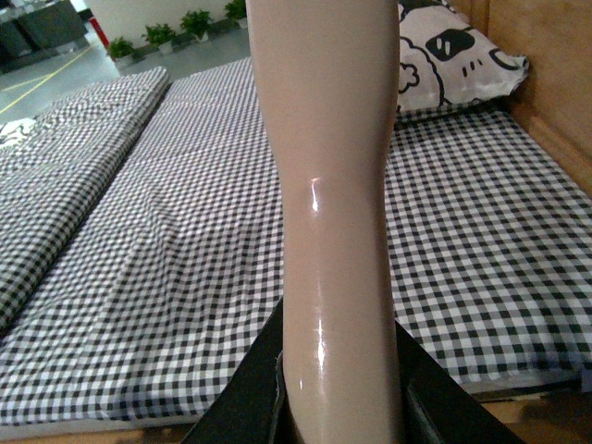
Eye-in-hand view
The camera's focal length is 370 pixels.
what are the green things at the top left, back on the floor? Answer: potted plants
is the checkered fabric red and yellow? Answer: no, it's black and white.
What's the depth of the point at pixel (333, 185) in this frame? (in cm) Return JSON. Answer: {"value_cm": 8.1}
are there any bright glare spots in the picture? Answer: yes, there are small shiny highlights on the smooth tan object in the middle.
